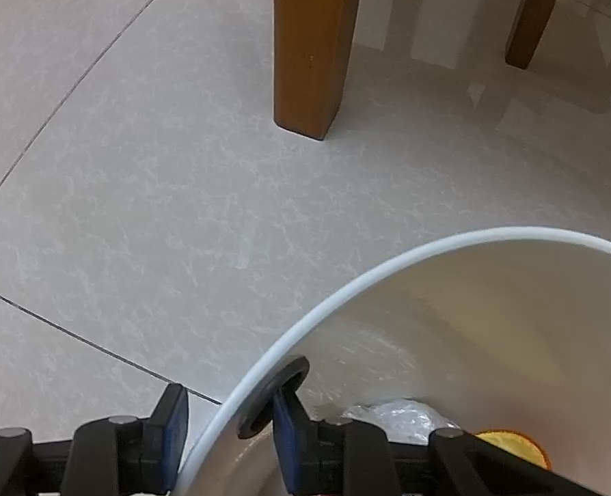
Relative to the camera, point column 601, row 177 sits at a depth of 19.7 in.
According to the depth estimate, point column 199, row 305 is 16.1 in from the camera.
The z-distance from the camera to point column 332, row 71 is 16.5 in.
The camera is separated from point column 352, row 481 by 3.0 in.
